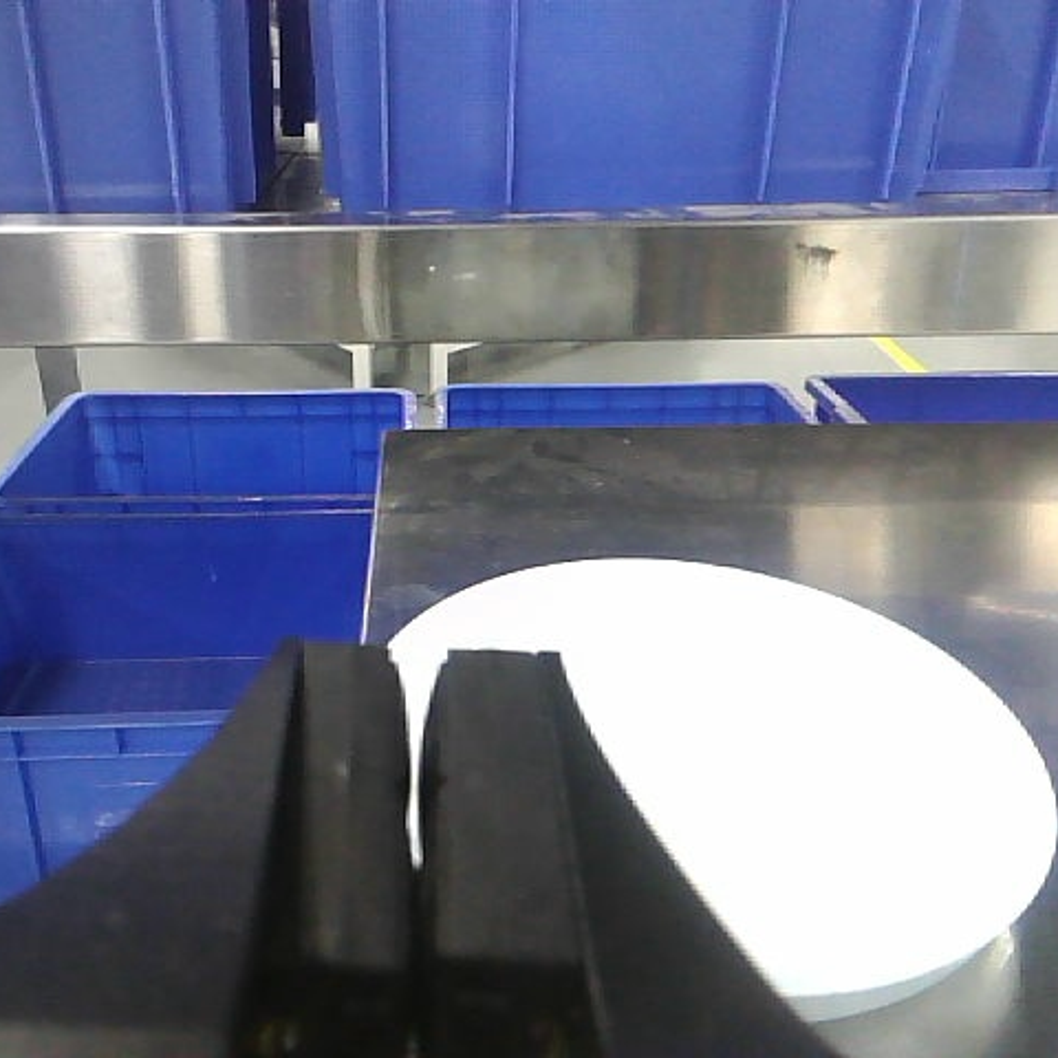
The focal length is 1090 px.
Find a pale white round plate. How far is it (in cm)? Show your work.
Location: (845, 792)
Endpoints: (504, 577), (1009, 927)
Size in the image = sqrt((1009 - 504)^2 + (927 - 577)^2) = 614 px
Real size: about 18.2 cm
Distance from the camera = focal length * real size / size in the image = 1090 * 18.2 / 614 = 32.3 cm
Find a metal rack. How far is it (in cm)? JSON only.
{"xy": [948, 265], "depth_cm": 52.1}
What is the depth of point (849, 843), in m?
0.298
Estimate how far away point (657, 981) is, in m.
0.068
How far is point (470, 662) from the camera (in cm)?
10.7
